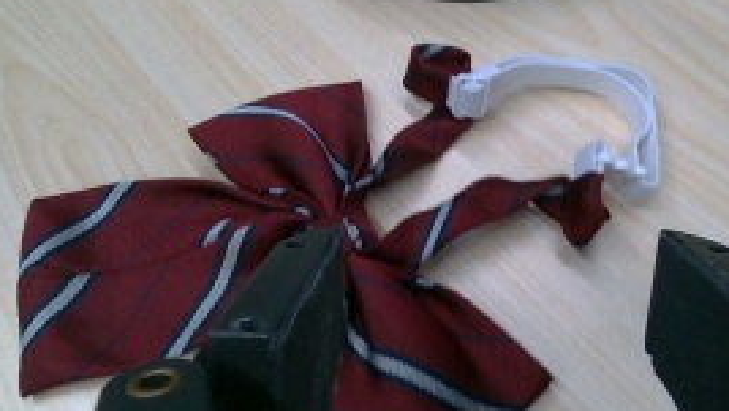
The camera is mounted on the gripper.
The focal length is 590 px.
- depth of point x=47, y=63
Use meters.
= 0.24
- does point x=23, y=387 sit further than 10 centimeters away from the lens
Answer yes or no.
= yes
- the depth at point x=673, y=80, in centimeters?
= 20
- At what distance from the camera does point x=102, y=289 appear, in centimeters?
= 18
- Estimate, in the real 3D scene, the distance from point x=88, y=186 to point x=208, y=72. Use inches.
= 2
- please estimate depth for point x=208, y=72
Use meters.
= 0.23
